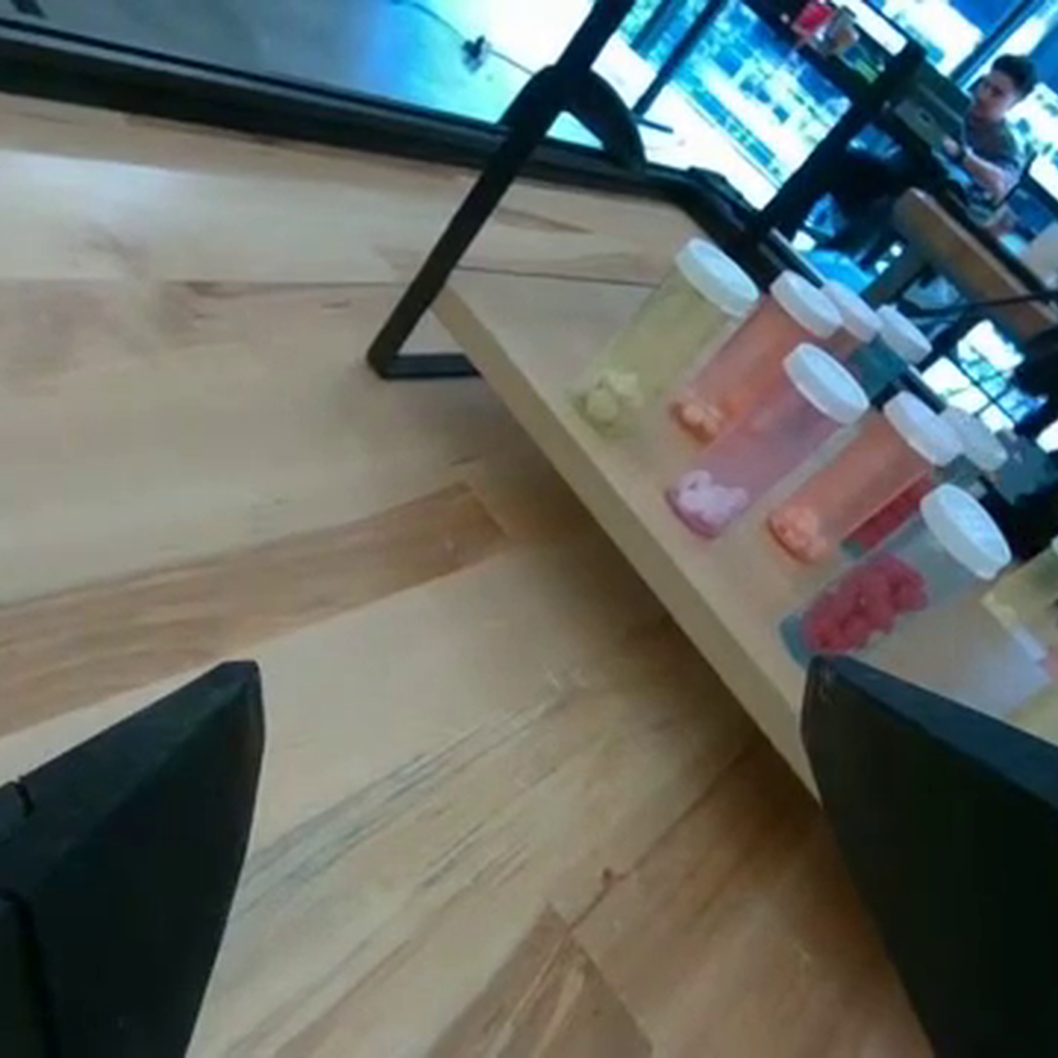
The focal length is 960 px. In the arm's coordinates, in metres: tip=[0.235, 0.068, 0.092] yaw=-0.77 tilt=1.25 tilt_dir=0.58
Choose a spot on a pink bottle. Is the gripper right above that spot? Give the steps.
Pink bottle: at (812, 401)
Where the gripper would land: (172, 1012)
Gap right in the image ≈ 0.111 m
Gap up in the image ≈ 0.155 m
Image right, in the arm's axes = (cos(yaw), sin(yaw)) = (cos(-0.77), sin(-0.77)) = (0.718, -0.696)
Image up, in the arm's axes = (-sin(yaw), cos(yaw)) = (0.696, 0.718)
Move = gap right * image right + gap up * image up = 0.111 * (0.718, -0.696) + 0.155 * (0.696, 0.718) = (0.188, 0.034) m
Target = tip + move = (0.235, 0.068) + (0.188, 0.034) = (0.423, 0.102) m
Length of the move = sqrt(0.188^2 + 0.034^2) = 0.191 m
Lined up (within 0.02 m)? 0.191 >= 0.02, so no
